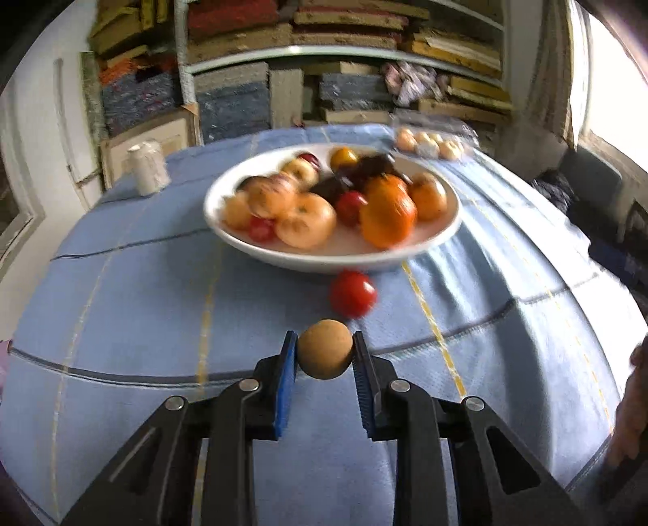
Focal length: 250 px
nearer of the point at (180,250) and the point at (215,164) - The point at (180,250)
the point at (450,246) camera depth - 22cm
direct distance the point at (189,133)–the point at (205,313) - 124cm
